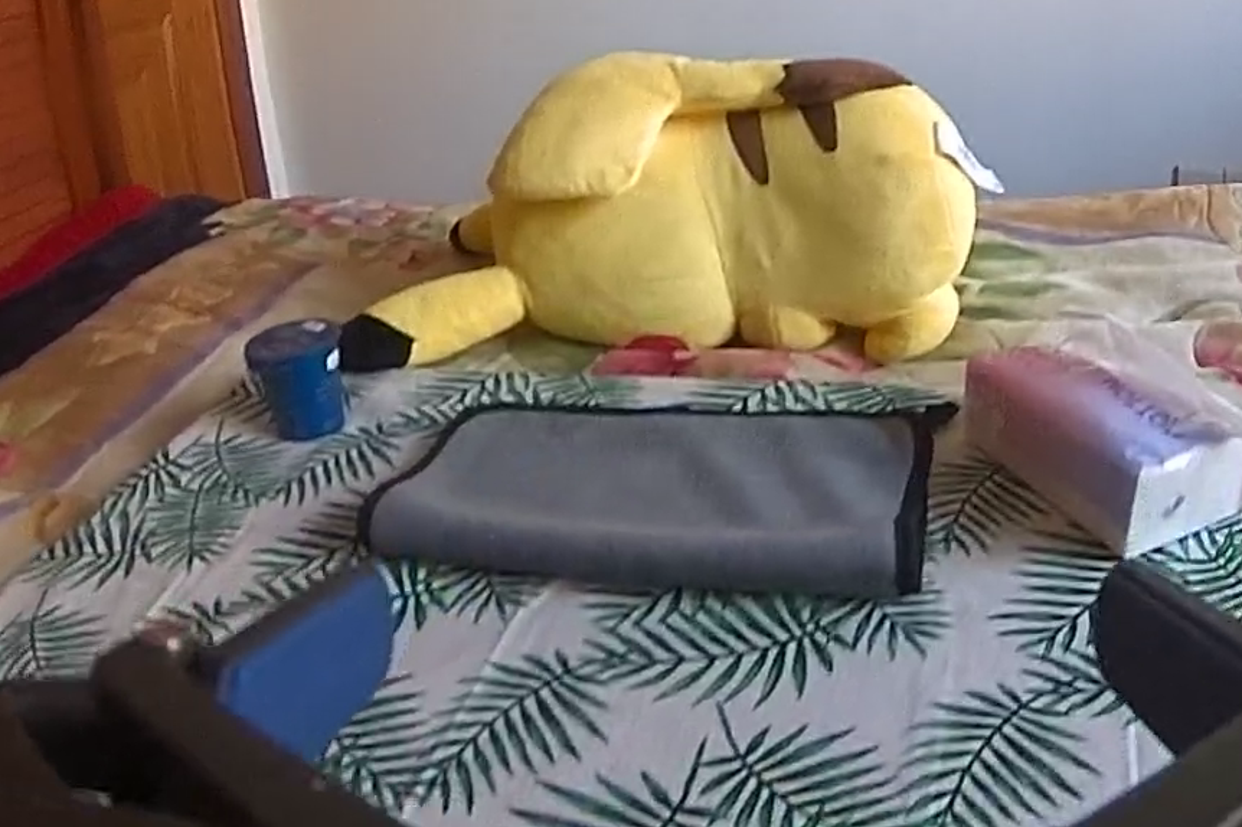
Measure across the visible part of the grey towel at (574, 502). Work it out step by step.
Actual size ≈ 29.1 cm
Edge pixels: (368, 502), (925, 502)
Size in pixels = 925 - 368 = 557 px
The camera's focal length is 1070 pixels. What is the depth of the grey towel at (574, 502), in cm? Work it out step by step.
Distance from the camera = focal length * actual size / size in pixels = 1070 * 29.1 / 557 = 55.9 cm
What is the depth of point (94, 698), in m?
0.076
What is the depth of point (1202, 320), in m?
0.793
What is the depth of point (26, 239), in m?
0.891
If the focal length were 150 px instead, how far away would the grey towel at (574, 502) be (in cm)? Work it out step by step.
Distance from the camera = focal length * actual size / size in pixels = 150 * 29.1 / 557 = 7.8 cm
